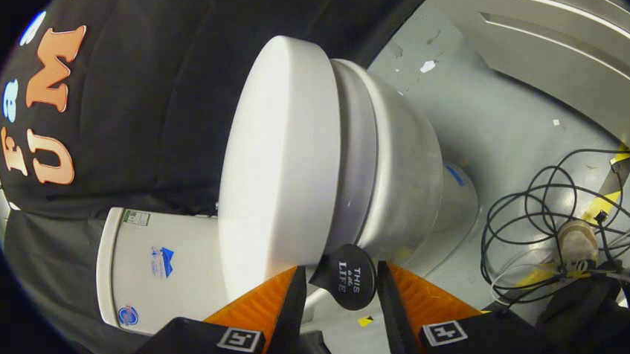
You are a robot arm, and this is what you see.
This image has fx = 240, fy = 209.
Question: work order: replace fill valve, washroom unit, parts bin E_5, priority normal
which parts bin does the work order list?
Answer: bin E_5

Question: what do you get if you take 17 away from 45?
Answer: 45 minus 17 is 28.

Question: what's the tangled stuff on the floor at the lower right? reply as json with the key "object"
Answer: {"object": "black cables"}

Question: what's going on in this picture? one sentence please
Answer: a gripper with black and orange fingers is in front of a white toilet, seen sideways, with a black cloth behind it and a grey floor beside it.

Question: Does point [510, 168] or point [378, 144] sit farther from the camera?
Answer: Point [510, 168]

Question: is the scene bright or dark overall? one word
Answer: bright

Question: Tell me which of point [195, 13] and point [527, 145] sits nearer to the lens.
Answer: Point [527, 145]

